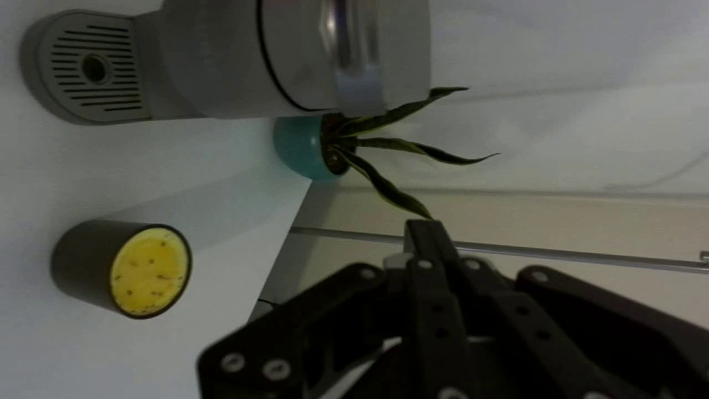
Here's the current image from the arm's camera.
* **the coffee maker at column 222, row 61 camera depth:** 26.8 centimetres
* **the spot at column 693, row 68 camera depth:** 69.4 centimetres
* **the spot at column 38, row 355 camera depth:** 39.2 centimetres
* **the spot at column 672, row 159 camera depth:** 86.4 centimetres
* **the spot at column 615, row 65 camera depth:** 73.6 centimetres
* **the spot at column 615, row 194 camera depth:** 100.5 centimetres
